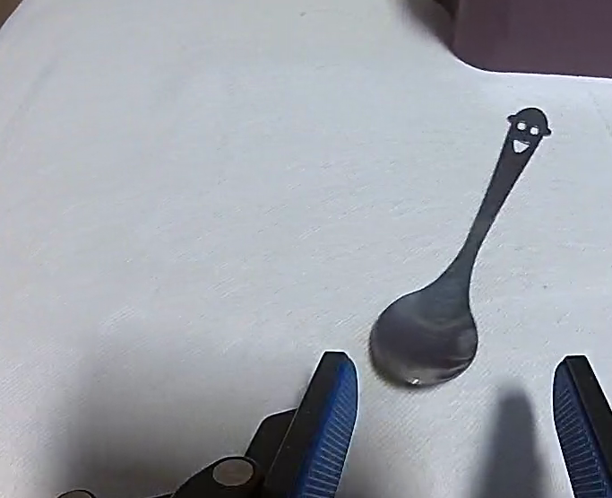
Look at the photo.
**Question:** the depth at the surface at x=166, y=359?
**Answer:** Somewhere near 14.8 centimeters.

**Question:** what depth is the surface at x=611, y=271 at
**Answer:** Approximately 16.0 centimeters.

**Question:** camera distance: the surface at x=43, y=338 less than the surface at x=60, y=198? Yes or no?
**Answer:** Yes

**Question:** What's the 3D distance the surface at x=43, y=338 to the surface at x=60, y=198?
**Answer:** Just about 5.5 centimeters.

**Question:** Tell which is farther away: the surface at x=510, y=380 or the surface at x=102, y=161.
**Answer:** Probably the surface at x=102, y=161.

**Question:** How far from the camera would you say the surface at x=264, y=433 is?
**Answer:** The camera is 9.7 centimeters from the surface at x=264, y=433.

